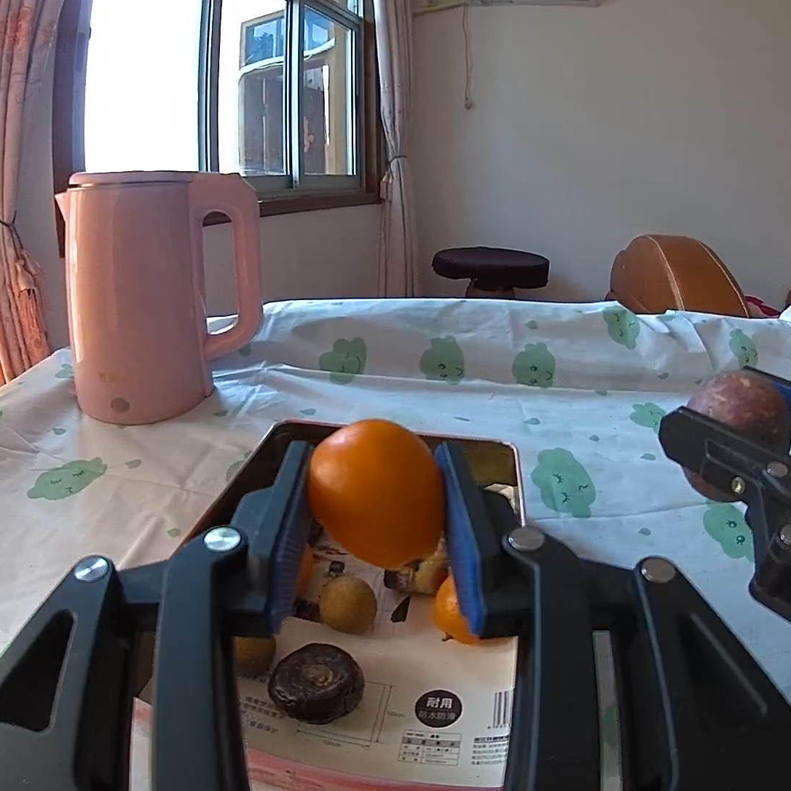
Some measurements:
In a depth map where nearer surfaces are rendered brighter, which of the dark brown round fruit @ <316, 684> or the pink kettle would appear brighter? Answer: The dark brown round fruit
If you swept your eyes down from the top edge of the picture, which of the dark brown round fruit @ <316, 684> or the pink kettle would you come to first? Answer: The pink kettle
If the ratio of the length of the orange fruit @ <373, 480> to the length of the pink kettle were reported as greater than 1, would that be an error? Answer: Yes
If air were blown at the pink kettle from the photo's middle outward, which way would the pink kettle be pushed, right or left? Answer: Left
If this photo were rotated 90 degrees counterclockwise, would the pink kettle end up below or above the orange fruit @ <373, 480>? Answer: Below
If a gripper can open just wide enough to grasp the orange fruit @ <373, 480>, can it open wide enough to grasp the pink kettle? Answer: No
